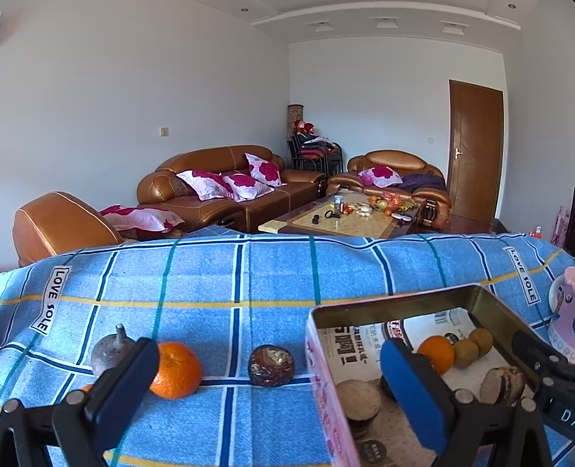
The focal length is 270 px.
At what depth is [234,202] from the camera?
2.084 metres

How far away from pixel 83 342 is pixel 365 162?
12.561 feet

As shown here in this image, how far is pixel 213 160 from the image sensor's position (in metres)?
2.650

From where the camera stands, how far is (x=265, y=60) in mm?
3470

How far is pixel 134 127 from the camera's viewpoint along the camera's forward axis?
6.709 feet

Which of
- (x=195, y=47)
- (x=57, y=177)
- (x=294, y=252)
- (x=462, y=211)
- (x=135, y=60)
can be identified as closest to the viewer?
(x=294, y=252)

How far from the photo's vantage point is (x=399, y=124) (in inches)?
141.51

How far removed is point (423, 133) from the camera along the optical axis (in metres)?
3.468

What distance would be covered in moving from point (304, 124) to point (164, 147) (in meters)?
2.244

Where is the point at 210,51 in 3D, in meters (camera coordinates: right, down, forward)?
(-0.864, -2.221, 2.582)

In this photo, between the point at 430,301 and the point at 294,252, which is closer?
the point at 430,301

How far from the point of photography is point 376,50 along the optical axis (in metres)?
3.349

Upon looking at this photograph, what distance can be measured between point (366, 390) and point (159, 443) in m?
0.145

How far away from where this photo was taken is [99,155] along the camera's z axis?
70.80 inches

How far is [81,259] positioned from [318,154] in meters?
3.719

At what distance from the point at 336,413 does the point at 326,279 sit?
0.520ft

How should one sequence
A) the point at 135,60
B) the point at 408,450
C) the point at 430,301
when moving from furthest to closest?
1. the point at 135,60
2. the point at 430,301
3. the point at 408,450

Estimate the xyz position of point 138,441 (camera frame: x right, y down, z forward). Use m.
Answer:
(-0.101, 0.141, 0.120)

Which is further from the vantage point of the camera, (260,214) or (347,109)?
(347,109)

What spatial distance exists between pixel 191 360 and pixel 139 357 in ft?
0.342

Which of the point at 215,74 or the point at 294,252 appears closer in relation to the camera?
the point at 294,252

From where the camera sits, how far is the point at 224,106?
3002mm

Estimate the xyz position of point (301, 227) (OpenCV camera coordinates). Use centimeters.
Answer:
(7.9, -3.6, 151.3)
